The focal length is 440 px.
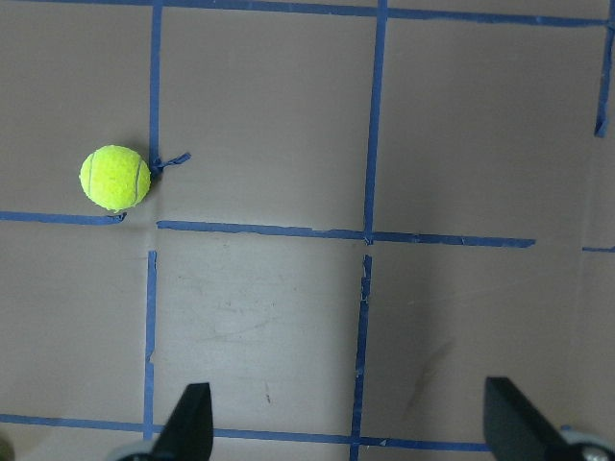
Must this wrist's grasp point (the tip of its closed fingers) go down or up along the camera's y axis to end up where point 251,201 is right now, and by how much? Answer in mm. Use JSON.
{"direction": "up", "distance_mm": 90}

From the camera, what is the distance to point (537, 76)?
0.48 metres

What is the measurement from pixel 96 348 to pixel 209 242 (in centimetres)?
18.1

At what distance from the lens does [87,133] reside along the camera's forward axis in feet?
1.60

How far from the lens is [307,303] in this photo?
502 mm

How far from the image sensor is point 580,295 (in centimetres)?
49.7

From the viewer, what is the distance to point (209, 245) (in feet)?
1.63

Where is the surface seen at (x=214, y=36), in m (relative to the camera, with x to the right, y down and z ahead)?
(-0.104, -0.207, 0.477)

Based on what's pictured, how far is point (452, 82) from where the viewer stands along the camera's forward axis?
1.568 ft

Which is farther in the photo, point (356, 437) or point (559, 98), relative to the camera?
point (356, 437)

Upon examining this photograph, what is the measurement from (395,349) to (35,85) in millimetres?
494

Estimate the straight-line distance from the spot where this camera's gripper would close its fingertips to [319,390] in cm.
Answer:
37.3

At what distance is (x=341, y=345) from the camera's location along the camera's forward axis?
506 mm

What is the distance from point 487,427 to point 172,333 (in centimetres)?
42.7

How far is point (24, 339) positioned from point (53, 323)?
0.131 ft

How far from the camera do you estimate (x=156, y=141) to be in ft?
1.60

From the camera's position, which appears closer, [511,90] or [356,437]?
[511,90]

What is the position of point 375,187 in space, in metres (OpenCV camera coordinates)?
(0.070, -0.046, 0.489)

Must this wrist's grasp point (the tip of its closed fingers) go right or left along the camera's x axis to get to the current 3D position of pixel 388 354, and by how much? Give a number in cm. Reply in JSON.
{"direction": "right", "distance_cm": 7.6}

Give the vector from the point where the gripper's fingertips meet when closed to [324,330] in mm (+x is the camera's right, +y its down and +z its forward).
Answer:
(2, 57, 344)

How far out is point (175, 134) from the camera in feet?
1.60

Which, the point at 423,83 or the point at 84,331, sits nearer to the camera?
the point at 423,83

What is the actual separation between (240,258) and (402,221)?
0.606 feet

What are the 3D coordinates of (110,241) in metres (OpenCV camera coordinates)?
(-0.225, 0.013, 0.499)

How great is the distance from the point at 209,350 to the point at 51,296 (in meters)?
0.19
